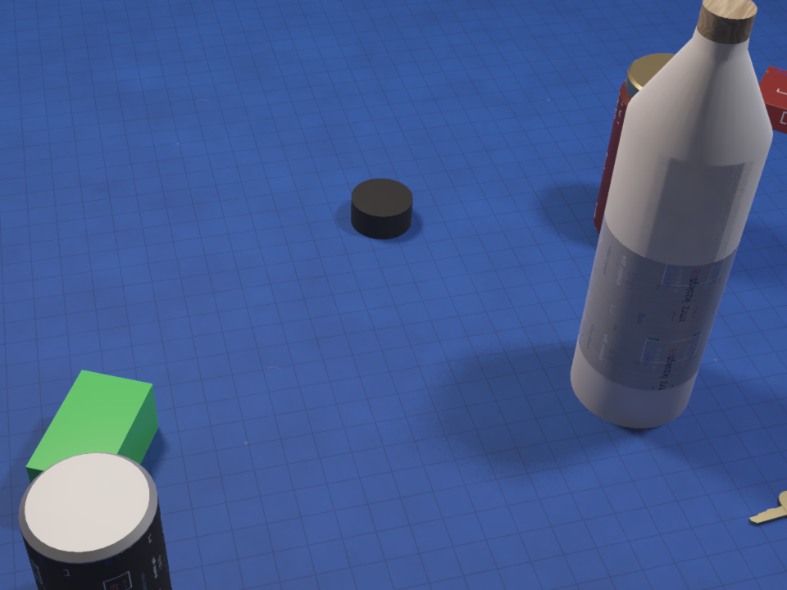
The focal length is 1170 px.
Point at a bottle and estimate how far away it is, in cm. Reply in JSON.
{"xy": [672, 224], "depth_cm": 70.9}
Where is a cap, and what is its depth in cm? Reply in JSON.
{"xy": [381, 208], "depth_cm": 96.5}
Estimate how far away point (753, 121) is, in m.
0.678
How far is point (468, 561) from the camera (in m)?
0.746
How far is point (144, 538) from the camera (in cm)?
62.8
